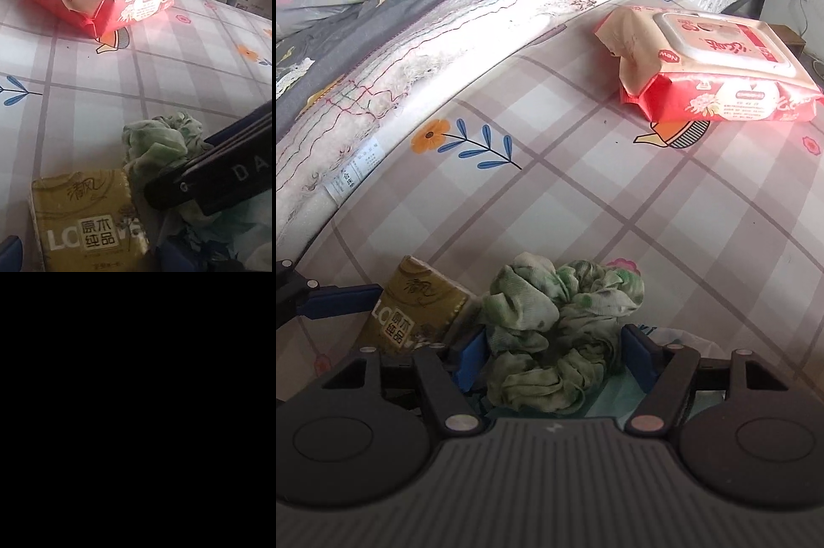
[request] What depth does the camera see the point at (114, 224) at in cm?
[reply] about 14.9 centimeters
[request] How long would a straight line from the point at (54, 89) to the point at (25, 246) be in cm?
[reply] about 13.2 centimeters
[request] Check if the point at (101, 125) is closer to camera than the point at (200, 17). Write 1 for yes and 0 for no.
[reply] 1
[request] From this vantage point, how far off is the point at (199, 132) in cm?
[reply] about 22.2 centimeters
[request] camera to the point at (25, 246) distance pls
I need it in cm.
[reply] about 16.3 centimeters
